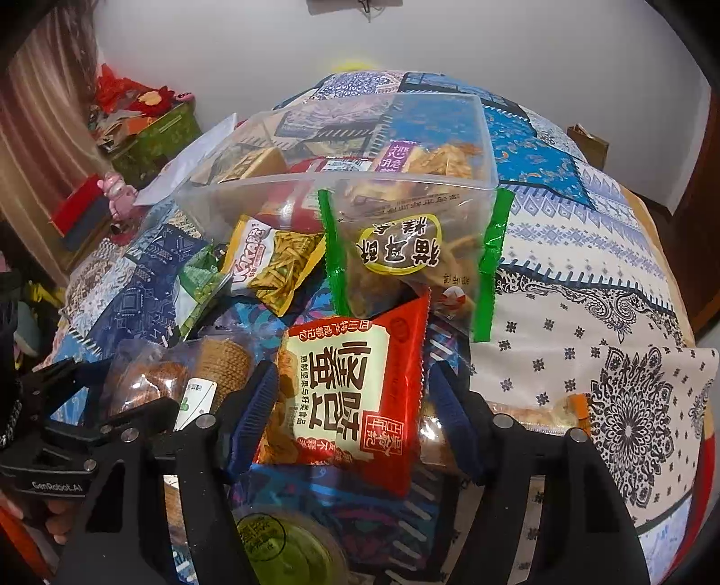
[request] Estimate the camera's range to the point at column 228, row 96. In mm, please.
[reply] About 1131 millimetres.
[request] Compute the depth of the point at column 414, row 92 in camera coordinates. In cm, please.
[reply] About 36.3 centimetres.
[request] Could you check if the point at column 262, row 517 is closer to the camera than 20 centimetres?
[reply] Yes.
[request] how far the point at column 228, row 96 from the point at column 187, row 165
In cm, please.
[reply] About 82.1 centimetres.
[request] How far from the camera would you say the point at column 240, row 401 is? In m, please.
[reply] About 0.084 metres.
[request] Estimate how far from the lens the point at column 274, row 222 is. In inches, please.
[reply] About 7.9 inches.
